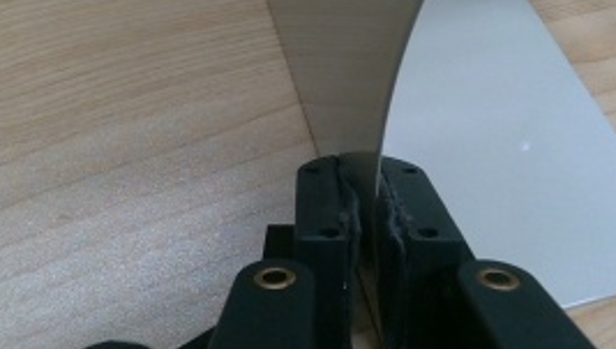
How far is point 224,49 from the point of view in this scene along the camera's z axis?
13.8cm

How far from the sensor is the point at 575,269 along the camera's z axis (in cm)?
11.7

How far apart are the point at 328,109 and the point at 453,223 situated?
0.034m

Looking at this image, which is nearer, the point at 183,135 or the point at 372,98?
the point at 372,98

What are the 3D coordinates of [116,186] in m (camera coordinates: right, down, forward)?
(-0.043, 0.003, 0.112)

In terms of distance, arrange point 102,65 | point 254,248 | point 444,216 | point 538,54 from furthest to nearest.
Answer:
point 538,54, point 102,65, point 254,248, point 444,216

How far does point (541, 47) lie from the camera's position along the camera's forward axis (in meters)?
0.156

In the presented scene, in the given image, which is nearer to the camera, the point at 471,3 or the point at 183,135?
the point at 183,135

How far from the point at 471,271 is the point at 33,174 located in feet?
0.310

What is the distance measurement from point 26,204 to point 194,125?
0.041m

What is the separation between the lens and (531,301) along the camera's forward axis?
64 millimetres

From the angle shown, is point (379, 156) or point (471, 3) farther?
point (471, 3)

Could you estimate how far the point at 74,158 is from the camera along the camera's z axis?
0.115 m

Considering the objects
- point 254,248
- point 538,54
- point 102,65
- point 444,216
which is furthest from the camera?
point 538,54

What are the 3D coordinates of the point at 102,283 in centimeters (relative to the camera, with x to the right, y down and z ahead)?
(-4.2, 2.2, 10.1)

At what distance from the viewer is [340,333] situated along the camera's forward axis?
0.251ft

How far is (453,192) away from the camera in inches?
4.86

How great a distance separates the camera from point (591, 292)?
0.115 metres

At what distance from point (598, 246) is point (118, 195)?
11.4 cm

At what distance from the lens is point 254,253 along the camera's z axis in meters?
0.109

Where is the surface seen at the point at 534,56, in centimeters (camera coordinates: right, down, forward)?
(6.9, -3.6, 15.3)

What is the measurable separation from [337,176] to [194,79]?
2.21 inches
